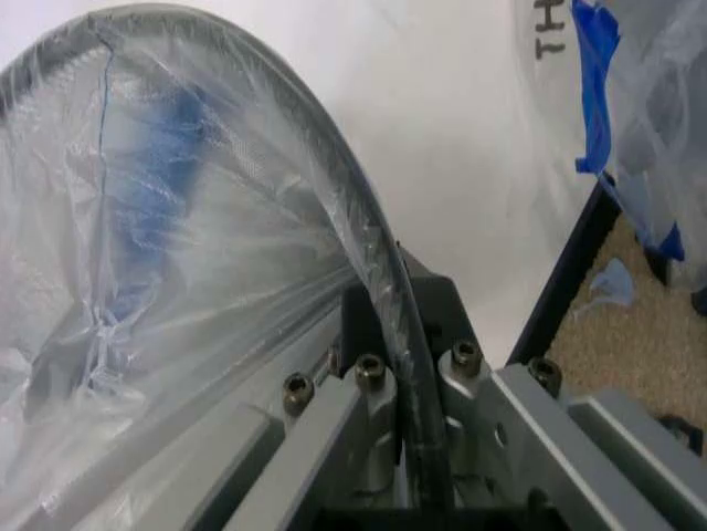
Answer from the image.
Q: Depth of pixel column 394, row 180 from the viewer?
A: Approximately 38.3cm.
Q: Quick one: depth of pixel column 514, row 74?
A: Around 38.1cm.
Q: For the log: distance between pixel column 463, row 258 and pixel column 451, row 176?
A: That's roughly 8.0cm.
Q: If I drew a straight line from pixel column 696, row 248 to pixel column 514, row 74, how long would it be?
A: Looks like 21.0cm.
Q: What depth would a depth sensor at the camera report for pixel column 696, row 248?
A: Close to 33.0cm.
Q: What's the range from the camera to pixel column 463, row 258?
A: Its depth is about 43.3cm.
